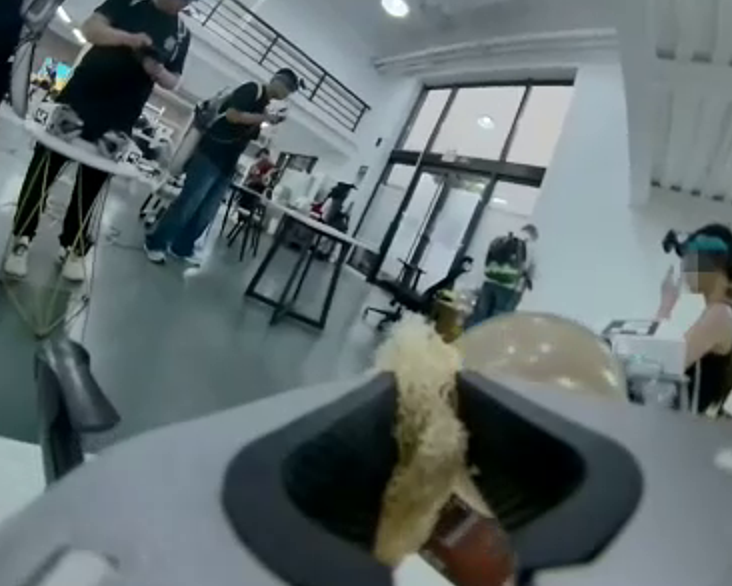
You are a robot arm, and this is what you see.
Q1. Out of the spot at [147, 155] and the spot at [545, 151], which is closer in? Answer in JSON.
A1. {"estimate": "spot at [545, 151]"}

Q2. Which is further into the scene, the spot at [599, 251] or the spot at [217, 333]? Answer in JSON.
A2. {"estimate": "spot at [599, 251]"}

Q3. Distance of the spot at [541, 75] from camera < 6.3 meters? Answer in JSON.
A3. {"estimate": true}

Q4. What is the depth value of the spot at [673, 155] (m)? Answer in JSON.
A4. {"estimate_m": 1.78}

Q5. What is the Euclidean distance between the spot at [637, 241] and the spot at [217, 333] (m)? Answer in JSON.
A5. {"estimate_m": 4.14}

